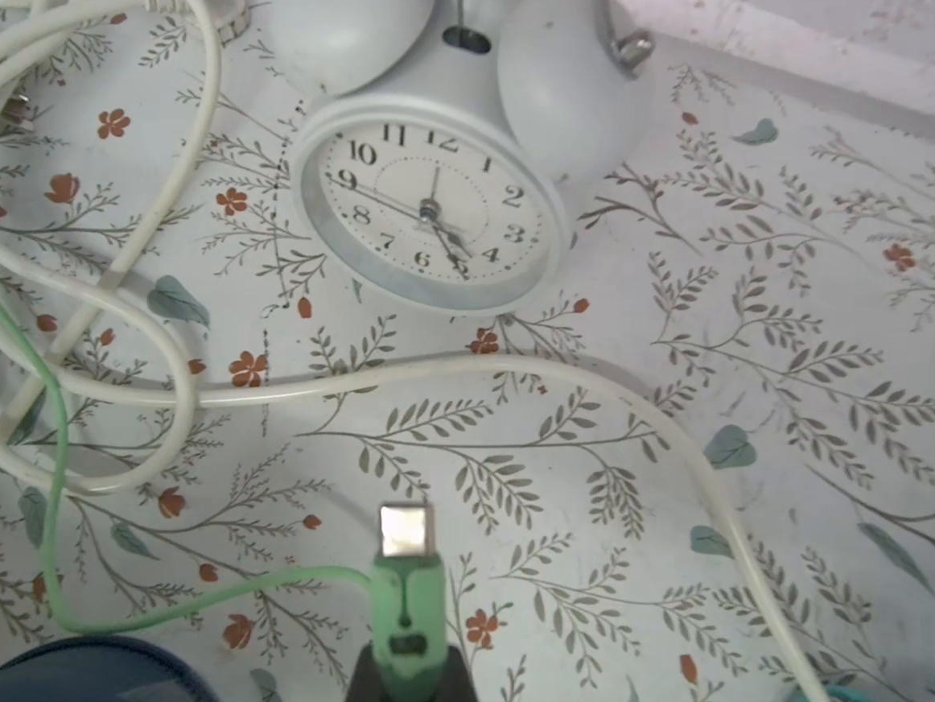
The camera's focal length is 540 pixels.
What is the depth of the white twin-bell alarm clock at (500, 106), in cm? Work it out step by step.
Actual size ≈ 9.7 cm
Opposite edges: (313, 106), (649, 106)
Size in pixels = 649 − 313 = 336 px
Distance = focal length × actual size ÷ size in pixels = 540 × 9.7 ÷ 336 = 15.6 cm
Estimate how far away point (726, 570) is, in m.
0.23
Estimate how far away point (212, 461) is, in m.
0.23
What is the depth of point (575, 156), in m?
0.14
